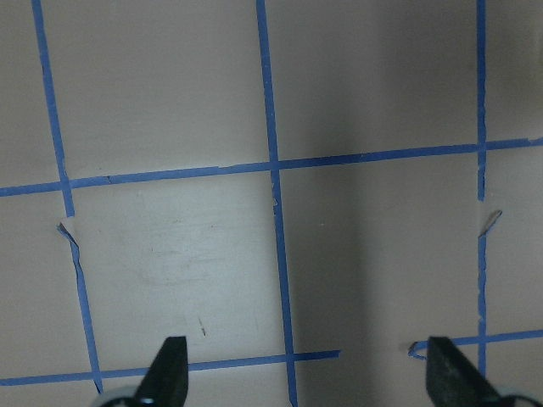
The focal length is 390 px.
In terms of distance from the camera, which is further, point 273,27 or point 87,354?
point 87,354

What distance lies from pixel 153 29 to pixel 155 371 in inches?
15.86

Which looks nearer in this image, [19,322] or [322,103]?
[322,103]

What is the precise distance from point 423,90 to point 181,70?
27.3 centimetres

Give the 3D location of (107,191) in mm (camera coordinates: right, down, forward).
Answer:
(-194, -13, 454)

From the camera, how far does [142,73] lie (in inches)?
17.11

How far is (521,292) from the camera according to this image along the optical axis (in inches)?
19.05

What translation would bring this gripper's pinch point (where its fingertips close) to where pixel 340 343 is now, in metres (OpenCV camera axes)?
(0.070, 0.118, 0.329)

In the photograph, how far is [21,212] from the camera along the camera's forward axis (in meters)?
0.46

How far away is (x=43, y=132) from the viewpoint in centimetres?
44.3

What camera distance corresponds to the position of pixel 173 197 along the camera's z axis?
1.500ft

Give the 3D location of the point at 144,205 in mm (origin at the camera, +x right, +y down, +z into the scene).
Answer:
(-152, 3, 458)

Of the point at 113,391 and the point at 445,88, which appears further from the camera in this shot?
the point at 113,391

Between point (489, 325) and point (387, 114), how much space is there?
29.4cm

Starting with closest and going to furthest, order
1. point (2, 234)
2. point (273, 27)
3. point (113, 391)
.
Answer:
point (273, 27) < point (2, 234) < point (113, 391)

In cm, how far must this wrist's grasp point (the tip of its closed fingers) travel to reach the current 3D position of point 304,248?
31.0

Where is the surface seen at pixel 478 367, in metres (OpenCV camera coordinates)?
(0.259, 0.210, 0.498)

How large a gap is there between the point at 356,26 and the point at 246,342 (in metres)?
0.39

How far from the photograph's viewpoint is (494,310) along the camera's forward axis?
48.7 cm

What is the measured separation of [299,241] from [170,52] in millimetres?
259

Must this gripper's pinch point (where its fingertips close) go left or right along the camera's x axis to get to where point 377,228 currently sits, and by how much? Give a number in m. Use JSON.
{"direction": "right", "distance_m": 0.110}

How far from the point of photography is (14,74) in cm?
43.2

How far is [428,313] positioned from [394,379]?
0.10 metres

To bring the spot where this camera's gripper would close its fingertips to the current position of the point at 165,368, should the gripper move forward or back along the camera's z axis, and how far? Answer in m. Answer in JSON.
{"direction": "back", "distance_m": 0.039}

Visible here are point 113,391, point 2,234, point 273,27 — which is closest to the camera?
point 273,27

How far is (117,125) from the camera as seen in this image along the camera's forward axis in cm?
44.3

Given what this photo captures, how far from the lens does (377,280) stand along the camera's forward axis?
47.8cm
